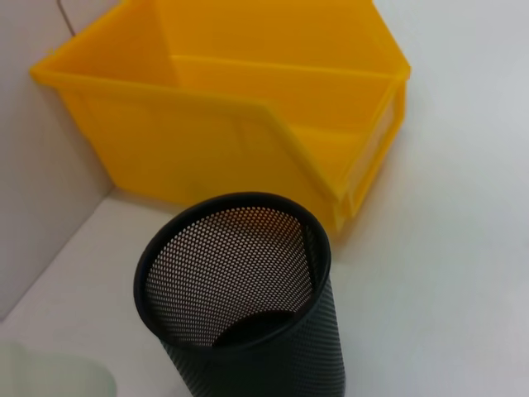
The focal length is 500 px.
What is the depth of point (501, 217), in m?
0.327
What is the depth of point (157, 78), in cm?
43.0
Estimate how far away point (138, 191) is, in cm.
40.2
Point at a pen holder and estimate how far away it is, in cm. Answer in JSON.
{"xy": [240, 307], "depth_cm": 28.7}
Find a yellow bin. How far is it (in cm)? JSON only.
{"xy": [249, 124], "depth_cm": 27.2}
